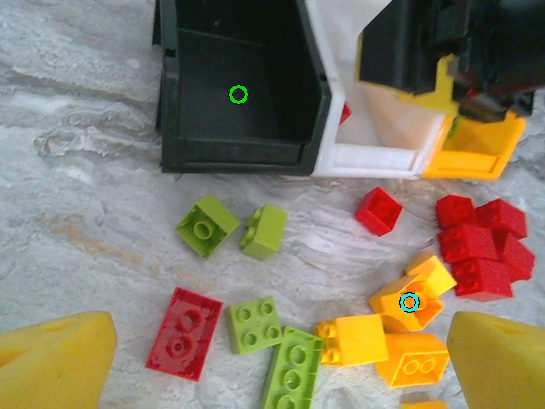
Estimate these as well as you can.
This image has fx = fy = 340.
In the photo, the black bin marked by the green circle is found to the left of the gripper.
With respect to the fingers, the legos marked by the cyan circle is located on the right.
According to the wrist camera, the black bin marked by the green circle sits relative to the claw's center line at 0.03 m up.
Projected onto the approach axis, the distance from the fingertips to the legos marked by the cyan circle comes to 0.13 m.
